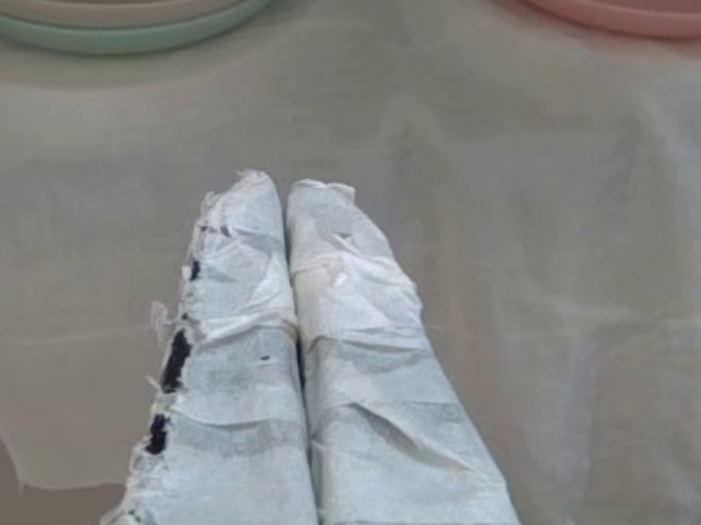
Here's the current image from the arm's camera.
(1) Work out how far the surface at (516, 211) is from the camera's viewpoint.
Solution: 0.443 m
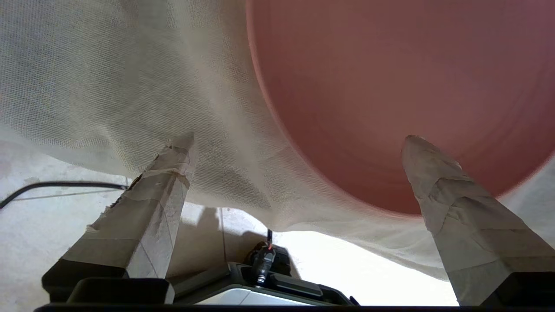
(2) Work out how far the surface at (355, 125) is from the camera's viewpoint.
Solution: 0.150 m
